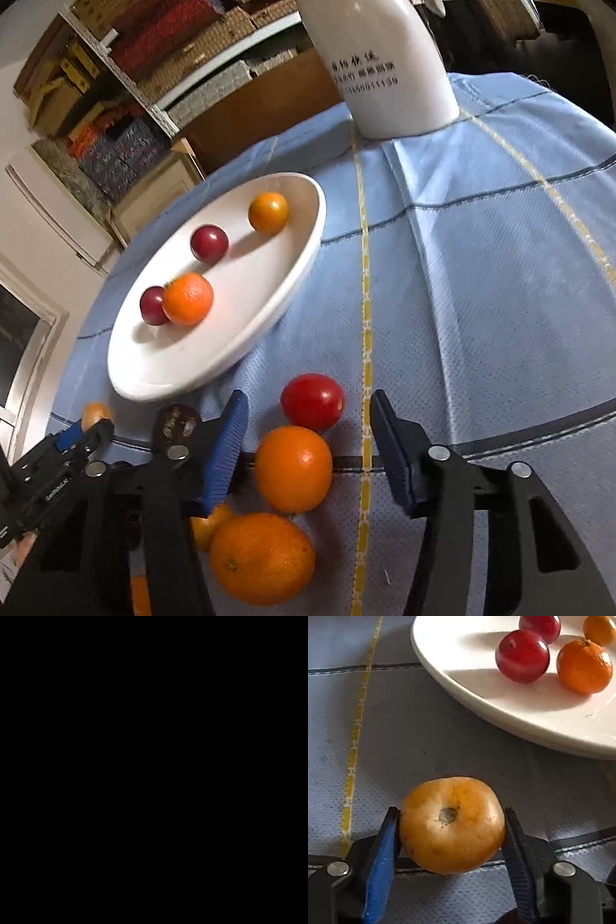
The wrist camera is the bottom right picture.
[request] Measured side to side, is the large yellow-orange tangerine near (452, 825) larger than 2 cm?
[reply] yep
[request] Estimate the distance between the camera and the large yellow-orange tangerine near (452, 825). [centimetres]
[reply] ~10.1 cm
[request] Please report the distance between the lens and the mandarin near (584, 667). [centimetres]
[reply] ~18.1 cm
